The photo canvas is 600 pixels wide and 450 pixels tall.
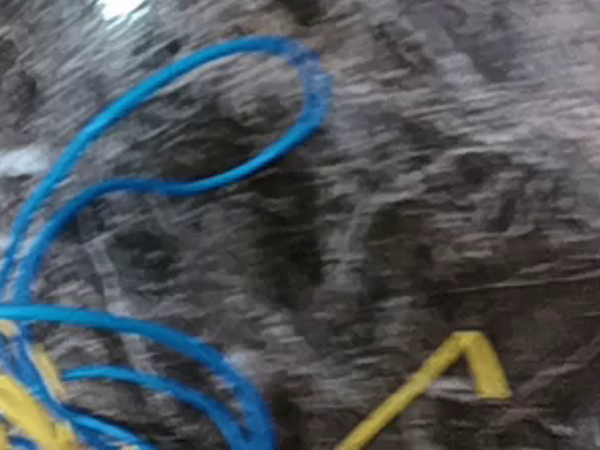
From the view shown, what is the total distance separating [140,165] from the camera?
13.4 cm

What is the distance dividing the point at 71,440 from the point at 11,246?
0.04 meters

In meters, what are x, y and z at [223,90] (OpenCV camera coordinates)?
(-0.015, -0.026, 0.133)

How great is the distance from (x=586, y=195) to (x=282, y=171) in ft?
0.19

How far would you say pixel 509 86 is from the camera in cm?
12.7

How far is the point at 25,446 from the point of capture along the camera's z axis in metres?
0.13

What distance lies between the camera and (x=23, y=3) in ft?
0.45

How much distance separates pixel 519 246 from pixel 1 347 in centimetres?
10.5

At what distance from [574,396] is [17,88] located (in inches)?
5.07

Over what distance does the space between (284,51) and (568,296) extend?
72 mm

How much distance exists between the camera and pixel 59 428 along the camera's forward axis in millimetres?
130

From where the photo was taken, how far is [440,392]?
4.94 inches

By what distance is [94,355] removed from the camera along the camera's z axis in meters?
0.13

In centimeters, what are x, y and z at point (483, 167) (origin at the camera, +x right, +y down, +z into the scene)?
(3.4, -1.0, 12.7)

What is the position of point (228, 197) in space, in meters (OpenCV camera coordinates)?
(-0.014, -0.005, 0.131)

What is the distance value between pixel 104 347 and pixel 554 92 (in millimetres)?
101

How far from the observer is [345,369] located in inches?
5.02

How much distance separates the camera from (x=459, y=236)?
127 mm
